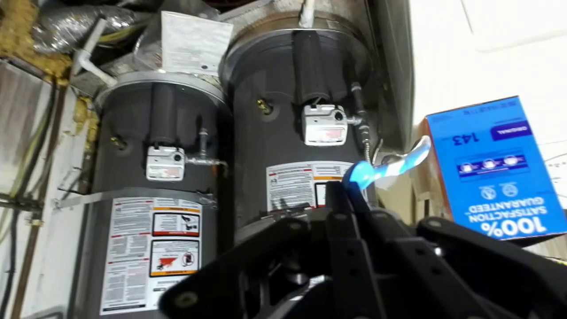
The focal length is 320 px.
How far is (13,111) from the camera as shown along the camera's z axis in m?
1.140

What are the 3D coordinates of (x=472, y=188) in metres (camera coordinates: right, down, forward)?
(0.305, 0.043, 0.529)

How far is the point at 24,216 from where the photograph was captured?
1.103 metres

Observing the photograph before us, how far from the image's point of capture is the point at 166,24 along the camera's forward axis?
1000mm

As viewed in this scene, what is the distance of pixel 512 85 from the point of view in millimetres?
550

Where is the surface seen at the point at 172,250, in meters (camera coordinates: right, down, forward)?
(-0.366, 0.286, 1.045)

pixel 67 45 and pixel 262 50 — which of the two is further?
pixel 67 45

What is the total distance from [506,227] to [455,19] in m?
0.307

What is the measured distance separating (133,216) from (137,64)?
0.547m

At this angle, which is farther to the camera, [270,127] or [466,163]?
[270,127]

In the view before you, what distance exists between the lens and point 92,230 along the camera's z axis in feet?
3.534

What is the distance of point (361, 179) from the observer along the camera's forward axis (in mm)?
165

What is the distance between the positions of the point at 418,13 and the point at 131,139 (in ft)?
3.416

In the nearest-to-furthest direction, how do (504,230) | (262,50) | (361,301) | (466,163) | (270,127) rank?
(361,301) → (504,230) → (466,163) → (270,127) → (262,50)

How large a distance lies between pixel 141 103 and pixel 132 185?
0.325m

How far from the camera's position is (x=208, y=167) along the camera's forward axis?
4.065 ft

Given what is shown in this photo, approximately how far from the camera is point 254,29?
1.044 metres

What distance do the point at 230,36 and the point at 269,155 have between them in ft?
1.387

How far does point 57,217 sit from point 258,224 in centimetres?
77.4

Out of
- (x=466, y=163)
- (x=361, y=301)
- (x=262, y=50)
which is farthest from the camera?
(x=262, y=50)

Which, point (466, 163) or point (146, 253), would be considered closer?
point (466, 163)

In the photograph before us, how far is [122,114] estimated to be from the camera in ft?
4.014

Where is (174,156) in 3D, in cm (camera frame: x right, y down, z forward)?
(-38.8, -2.0, 112.9)
